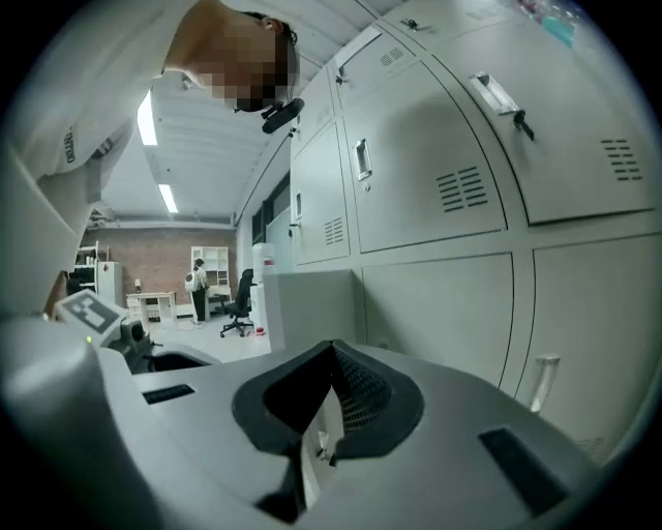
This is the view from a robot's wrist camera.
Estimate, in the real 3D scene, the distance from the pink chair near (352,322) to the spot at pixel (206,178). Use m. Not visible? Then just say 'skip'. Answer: skip
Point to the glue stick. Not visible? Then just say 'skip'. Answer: skip
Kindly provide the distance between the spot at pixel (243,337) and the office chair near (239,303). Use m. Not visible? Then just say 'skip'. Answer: roughly 0.58 m
